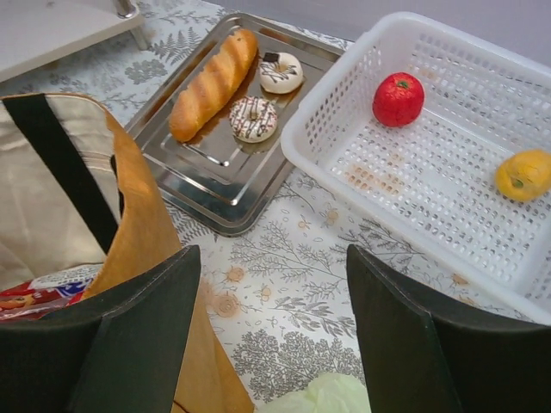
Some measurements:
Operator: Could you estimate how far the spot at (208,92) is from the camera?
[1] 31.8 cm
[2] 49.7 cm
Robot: [2] 49.7 cm
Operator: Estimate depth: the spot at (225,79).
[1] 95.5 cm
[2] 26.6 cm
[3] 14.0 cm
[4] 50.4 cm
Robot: [4] 50.4 cm
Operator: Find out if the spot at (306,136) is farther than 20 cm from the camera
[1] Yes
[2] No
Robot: [1] Yes
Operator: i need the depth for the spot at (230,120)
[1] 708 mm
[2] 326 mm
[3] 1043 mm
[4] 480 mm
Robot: [4] 480 mm
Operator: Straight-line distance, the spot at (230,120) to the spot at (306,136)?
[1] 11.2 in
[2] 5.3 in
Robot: [2] 5.3 in
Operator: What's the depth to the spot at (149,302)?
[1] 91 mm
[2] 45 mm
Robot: [1] 91 mm
